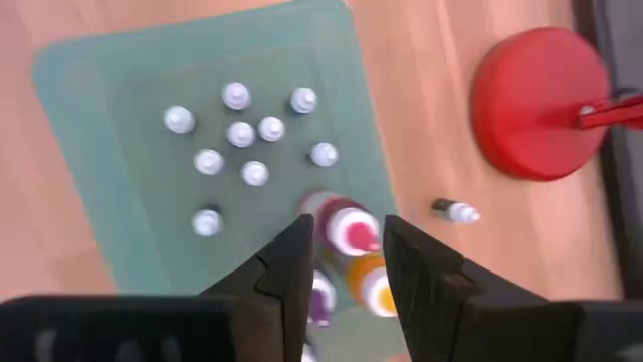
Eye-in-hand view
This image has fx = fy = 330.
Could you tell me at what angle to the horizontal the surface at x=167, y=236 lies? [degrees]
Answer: approx. 0°
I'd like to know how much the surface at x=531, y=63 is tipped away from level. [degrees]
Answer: approx. 1°
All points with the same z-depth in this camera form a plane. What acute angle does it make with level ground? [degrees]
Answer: approx. 14°
